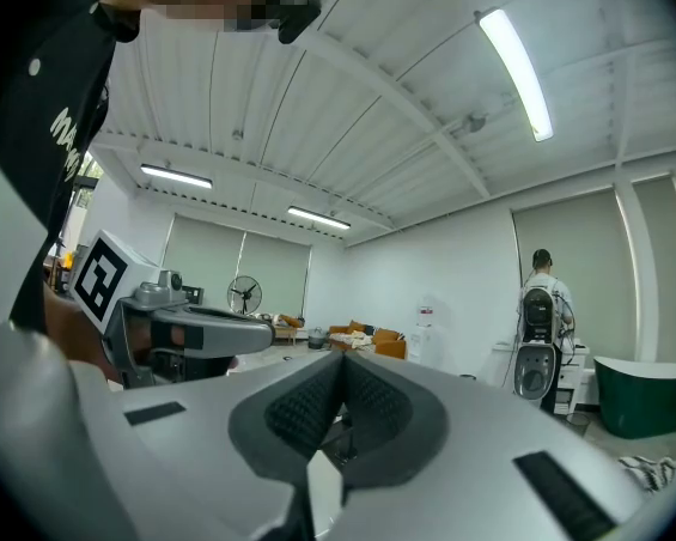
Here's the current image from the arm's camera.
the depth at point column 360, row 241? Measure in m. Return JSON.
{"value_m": 4.42}
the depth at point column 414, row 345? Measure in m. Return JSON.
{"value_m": 2.42}
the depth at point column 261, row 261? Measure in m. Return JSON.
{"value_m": 4.17}
